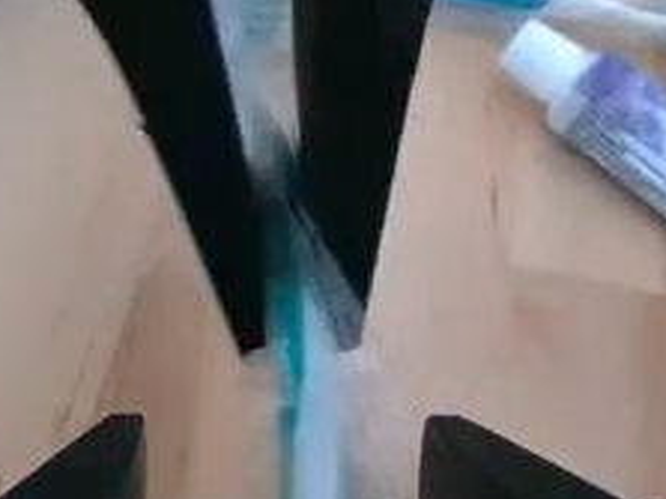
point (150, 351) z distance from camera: 22.9 centimeters.
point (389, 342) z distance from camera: 24.2 centimeters.
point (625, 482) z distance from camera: 23.6 centimeters.
